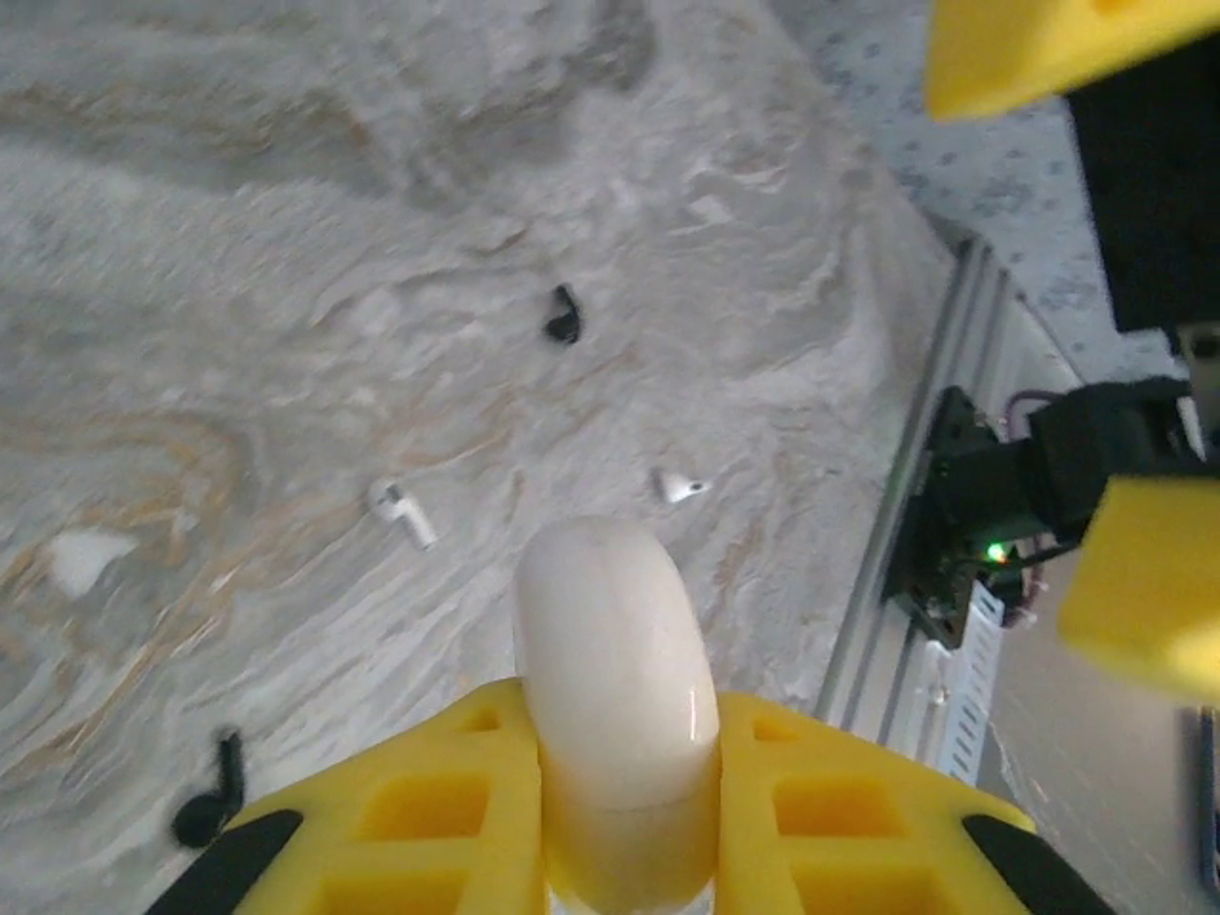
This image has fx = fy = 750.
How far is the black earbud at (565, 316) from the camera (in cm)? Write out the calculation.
Physical size ≈ 2.6 cm
Edge pixels: (559, 341), (573, 291)
Size in pixels = √((573 − 559)² + (341 − 291)²) = 52 px
Depth = focal length × physical size / size in pixels = 750 × 2.6 / 52 = 37.5 cm
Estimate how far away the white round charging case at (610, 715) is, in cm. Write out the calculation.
Physical size ≈ 1.9 cm
Edge pixels: (536, 728), (715, 698)
Size in pixels = √((715 − 536)² + (728 − 698)²) = 181 px
Depth = focal length × physical size / size in pixels = 750 × 1.9 / 181 = 7.9 cm
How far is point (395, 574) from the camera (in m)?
0.274
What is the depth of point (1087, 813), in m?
0.515
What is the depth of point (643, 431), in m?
0.368
